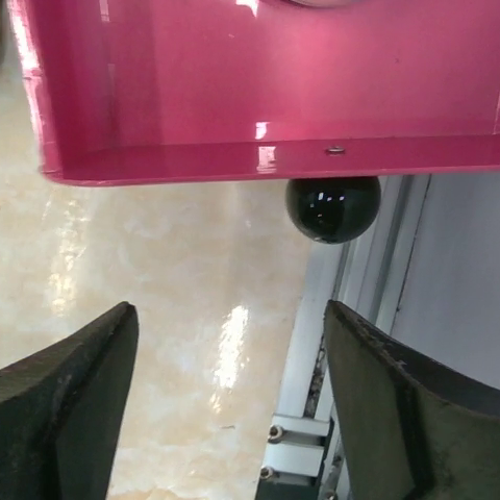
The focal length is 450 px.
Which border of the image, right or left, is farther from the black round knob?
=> left
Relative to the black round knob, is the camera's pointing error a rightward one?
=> no
